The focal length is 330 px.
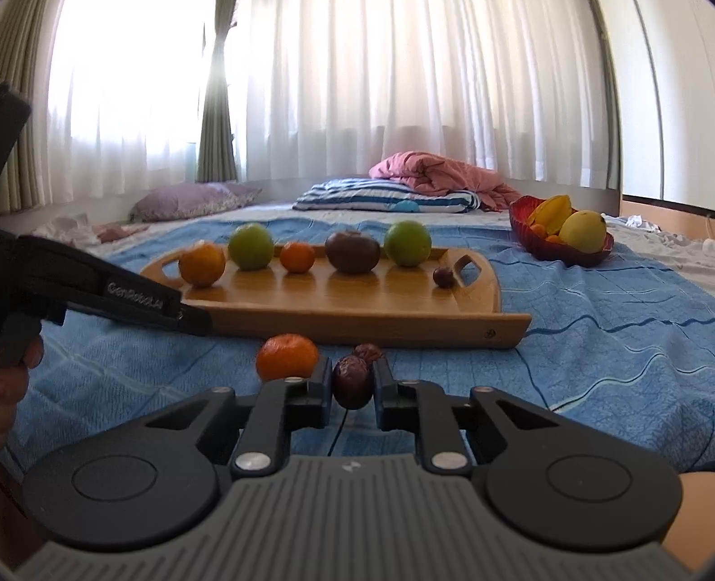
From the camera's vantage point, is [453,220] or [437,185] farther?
[437,185]

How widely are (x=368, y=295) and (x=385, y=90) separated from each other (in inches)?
64.88

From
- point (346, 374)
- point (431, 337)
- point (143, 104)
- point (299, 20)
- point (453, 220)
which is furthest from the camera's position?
point (299, 20)

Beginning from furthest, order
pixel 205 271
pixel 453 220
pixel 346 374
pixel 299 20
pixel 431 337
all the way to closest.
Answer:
1. pixel 299 20
2. pixel 453 220
3. pixel 205 271
4. pixel 431 337
5. pixel 346 374

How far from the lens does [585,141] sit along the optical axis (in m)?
1.423

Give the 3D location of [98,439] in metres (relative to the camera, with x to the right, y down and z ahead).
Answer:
(-0.056, 0.033, 0.052)

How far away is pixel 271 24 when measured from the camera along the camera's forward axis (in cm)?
148.5

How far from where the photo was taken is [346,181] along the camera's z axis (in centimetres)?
144.8

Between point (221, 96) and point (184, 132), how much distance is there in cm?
29.5

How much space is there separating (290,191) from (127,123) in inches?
38.83

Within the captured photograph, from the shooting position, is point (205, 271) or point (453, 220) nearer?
point (205, 271)

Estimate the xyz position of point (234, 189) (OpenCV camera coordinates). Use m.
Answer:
(-0.658, -0.541, 1.673)

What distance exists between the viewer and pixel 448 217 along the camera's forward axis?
1055 millimetres

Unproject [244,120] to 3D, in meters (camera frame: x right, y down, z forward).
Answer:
(-0.658, -0.991, 1.712)

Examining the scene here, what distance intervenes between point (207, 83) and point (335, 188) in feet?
3.461

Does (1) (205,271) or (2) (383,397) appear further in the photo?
(1) (205,271)

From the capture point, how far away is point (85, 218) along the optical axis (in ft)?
2.514

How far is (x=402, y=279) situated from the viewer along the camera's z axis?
372 mm

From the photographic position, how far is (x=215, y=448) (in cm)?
6.9

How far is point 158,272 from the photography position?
0.330 meters

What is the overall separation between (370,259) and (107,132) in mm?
1373

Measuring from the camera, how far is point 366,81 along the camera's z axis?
1563 mm

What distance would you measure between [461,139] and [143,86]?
1653 millimetres
